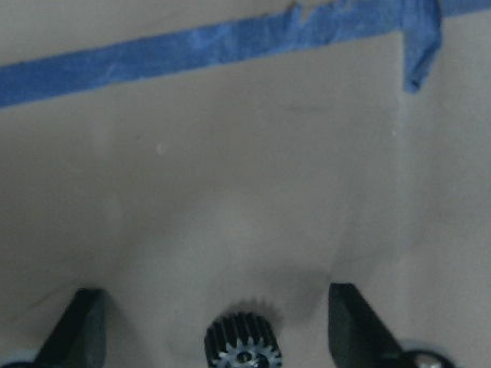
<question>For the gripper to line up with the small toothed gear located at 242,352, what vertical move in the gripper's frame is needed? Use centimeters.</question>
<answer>Down 0.7 centimetres</answer>
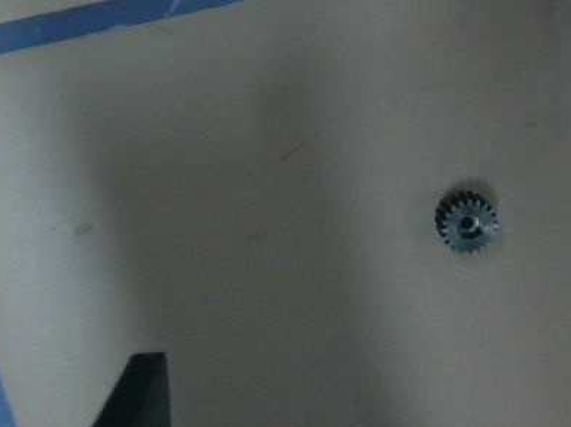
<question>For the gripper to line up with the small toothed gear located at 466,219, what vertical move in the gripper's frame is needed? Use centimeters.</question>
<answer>Up 0.9 centimetres</answer>
